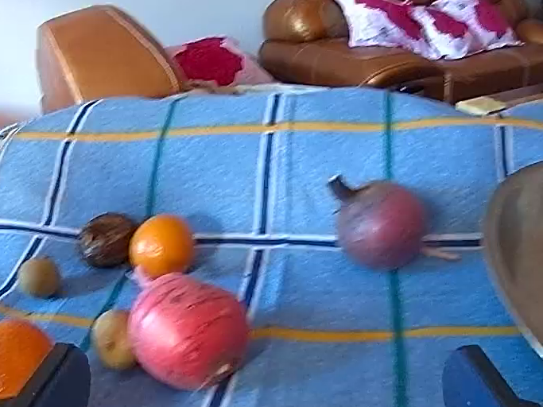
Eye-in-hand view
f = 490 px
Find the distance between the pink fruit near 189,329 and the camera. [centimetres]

18.4 centimetres.

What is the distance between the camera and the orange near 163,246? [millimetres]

264 millimetres.

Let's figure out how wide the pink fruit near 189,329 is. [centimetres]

5.0 centimetres.

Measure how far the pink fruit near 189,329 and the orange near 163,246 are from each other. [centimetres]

8.8 centimetres.

